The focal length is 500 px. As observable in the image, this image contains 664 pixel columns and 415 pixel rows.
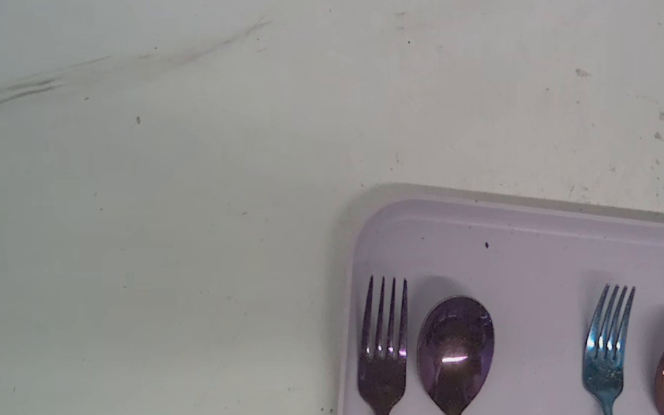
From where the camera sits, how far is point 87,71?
26.4 cm

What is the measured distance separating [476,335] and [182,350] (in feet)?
0.453

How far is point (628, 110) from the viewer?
0.949ft

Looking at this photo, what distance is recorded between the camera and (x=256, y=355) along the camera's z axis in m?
0.236

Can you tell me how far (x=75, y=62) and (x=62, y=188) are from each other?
5.7cm

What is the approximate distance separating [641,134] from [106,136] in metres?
0.291

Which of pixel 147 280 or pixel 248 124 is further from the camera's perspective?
pixel 248 124

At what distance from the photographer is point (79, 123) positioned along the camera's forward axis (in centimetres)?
25.7

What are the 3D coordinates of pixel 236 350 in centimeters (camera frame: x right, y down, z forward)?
(-4.4, 6.4, 23.6)

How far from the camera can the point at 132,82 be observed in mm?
264

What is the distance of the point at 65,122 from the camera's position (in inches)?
10.09

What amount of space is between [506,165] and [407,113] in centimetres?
6.1

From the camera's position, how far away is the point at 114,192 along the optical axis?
0.821 ft

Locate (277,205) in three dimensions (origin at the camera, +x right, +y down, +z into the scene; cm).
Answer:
(-2.5, 0.1, 25.6)

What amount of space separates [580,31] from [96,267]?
0.290 meters

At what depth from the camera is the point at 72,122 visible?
25.7cm

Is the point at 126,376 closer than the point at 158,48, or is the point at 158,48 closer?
the point at 126,376

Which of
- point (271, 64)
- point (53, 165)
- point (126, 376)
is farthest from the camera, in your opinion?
point (271, 64)

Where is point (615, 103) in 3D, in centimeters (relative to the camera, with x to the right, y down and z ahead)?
(17.0, -5.8, 29.0)

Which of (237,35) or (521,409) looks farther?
(237,35)

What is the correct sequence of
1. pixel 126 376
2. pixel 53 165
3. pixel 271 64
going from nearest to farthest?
1. pixel 126 376
2. pixel 53 165
3. pixel 271 64

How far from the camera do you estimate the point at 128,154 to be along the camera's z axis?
25.5cm

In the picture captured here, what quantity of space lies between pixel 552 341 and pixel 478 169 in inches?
3.79
